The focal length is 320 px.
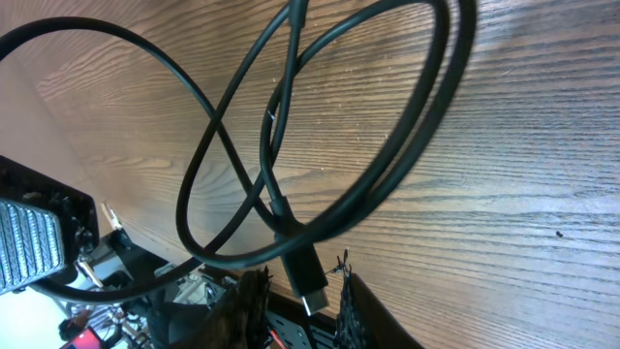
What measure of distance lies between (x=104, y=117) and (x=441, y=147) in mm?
529

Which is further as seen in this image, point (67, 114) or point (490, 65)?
point (67, 114)

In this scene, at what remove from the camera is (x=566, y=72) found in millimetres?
138

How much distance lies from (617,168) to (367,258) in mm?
182

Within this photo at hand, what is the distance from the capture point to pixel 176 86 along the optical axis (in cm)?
33.2

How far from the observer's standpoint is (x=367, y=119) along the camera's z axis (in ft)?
0.695

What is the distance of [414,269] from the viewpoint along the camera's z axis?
0.254 meters

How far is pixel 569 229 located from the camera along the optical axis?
0.554 feet

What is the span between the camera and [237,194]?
366mm

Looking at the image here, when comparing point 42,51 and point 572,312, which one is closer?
point 572,312

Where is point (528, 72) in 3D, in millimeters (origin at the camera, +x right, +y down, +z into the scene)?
(104, -47, 146)

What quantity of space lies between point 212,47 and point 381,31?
0.156 m

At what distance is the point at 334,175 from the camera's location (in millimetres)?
256

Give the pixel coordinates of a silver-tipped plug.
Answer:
(309, 285)

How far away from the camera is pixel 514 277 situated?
203 millimetres

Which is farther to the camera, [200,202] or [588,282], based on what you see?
[200,202]

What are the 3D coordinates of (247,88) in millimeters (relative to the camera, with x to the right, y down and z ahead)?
(-51, -72, 267)

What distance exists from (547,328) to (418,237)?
9.7cm
